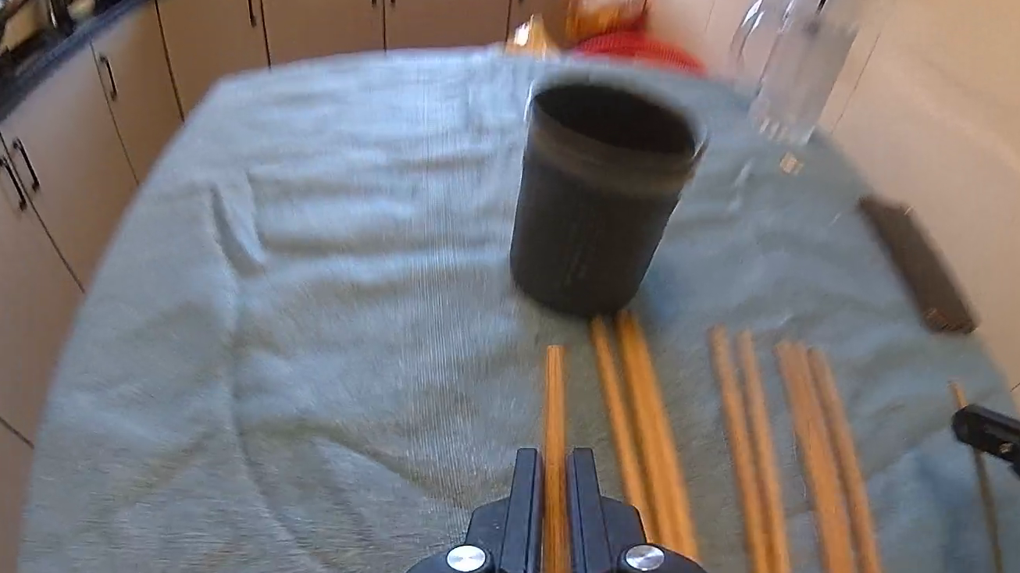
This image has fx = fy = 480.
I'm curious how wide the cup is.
2.7 inches
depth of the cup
7.5 inches
